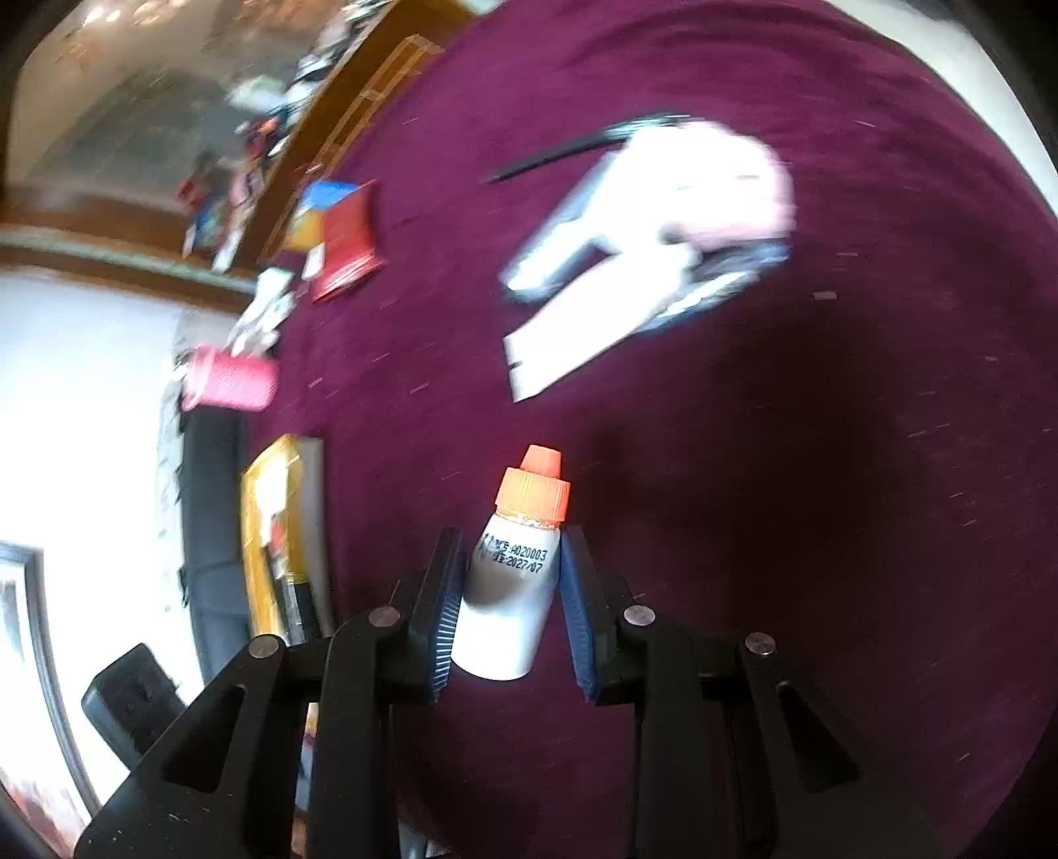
| orange cap position in the image | (533, 495) |
| pink cup in view | YES |
| pixel of the black pen | (582, 145) |
